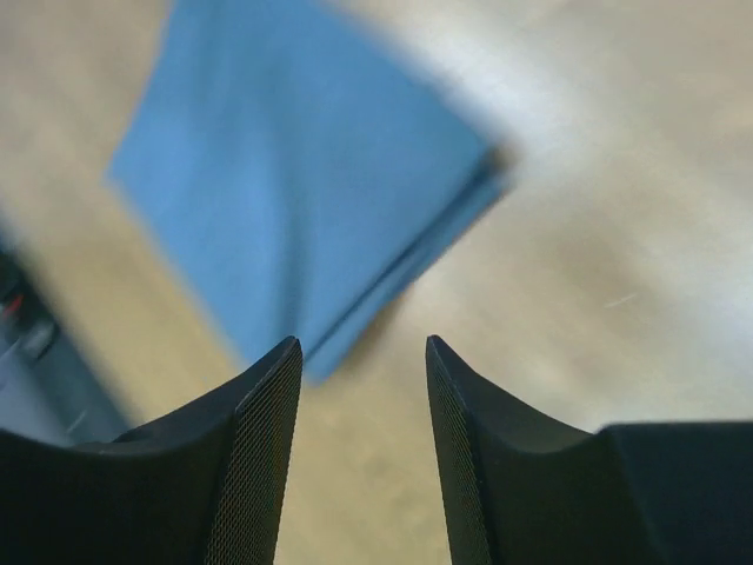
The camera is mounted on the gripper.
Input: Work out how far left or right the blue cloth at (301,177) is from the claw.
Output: 0.042 meters left or so.
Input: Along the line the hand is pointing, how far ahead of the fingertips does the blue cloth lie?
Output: About 0.159 meters, forward only.
